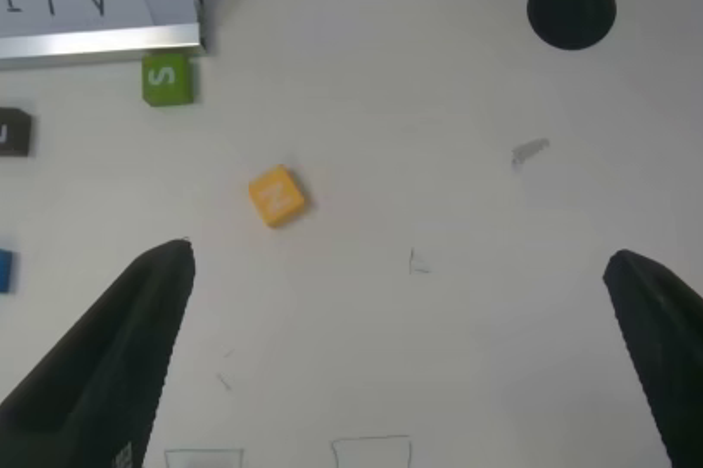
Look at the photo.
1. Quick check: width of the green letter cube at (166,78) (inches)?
1.2
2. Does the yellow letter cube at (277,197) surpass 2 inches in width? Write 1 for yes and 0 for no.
0
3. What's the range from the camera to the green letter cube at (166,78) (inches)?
14.6
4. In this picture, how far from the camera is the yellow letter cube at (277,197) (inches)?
14.2
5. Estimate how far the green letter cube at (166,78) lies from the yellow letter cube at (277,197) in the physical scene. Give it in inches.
4.4
